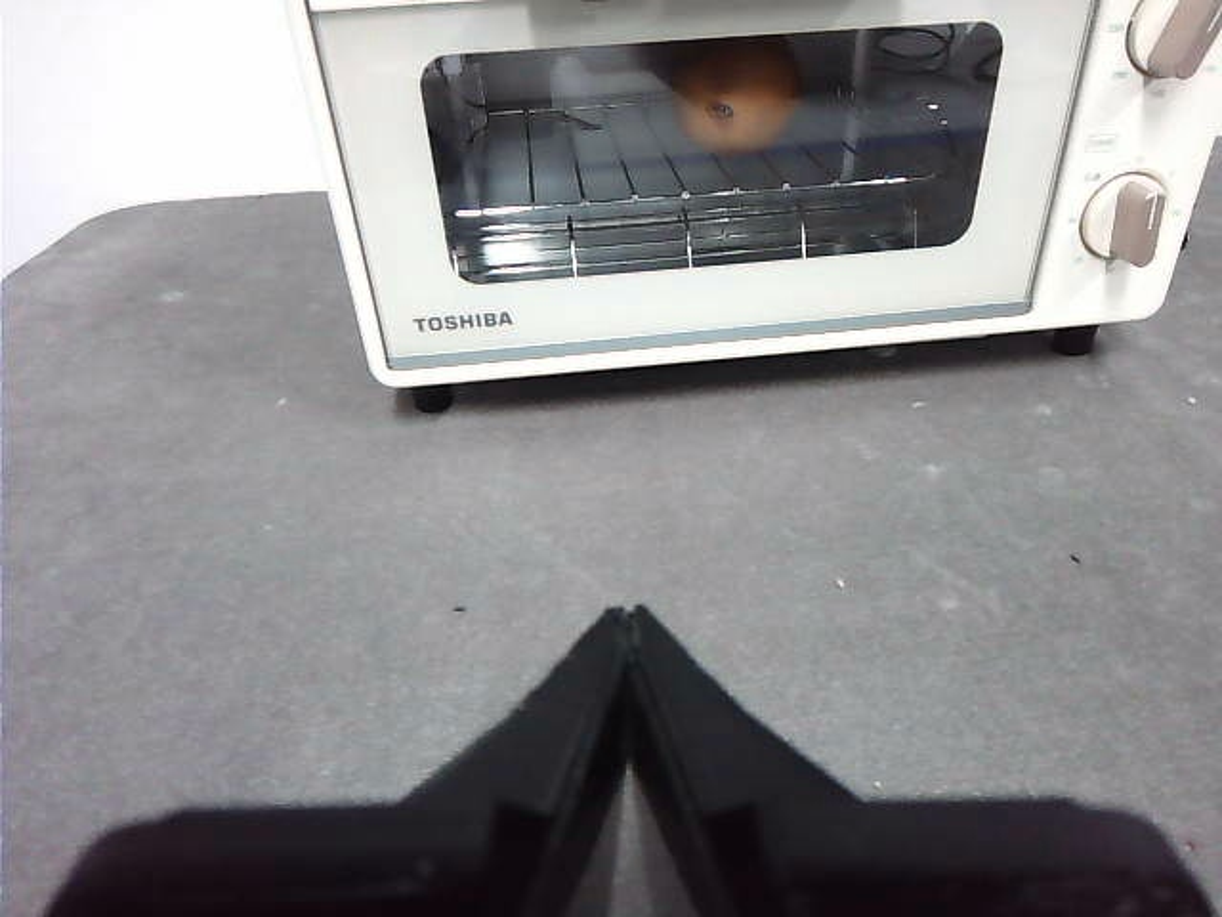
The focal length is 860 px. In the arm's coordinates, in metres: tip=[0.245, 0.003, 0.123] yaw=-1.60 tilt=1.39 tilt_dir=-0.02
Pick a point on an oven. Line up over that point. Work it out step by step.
Oven: pixel (974, 186)
Where the gripper would land: below the picture
Error right in the picture ~ 0.146 m
Error up in the picture ~ 0.283 m
Picture right, in the arm's axes = (cos(yaw), sin(yaw)) = (cos(-1.60), sin(-1.60)) = (-0.029, -1.000)
Picture up, in the arm's axes = (-sin(yaw), cos(yaw)) = (1.000, -0.029)
Move = error right * picture right + error up * picture up = 0.146 * (-0.029, -1.000) + 0.283 * (1.000, -0.029) = (0.279, -0.154) m
Goal = tip + move = (0.245, 0.003) + (0.279, -0.154) = (0.524, -0.151) m
Length of the move = sqrt(0.279**2 + (-0.154)**2) = 0.319 m
Already lined up (within 0.02 m)? 0.319 >= 0.02, so no
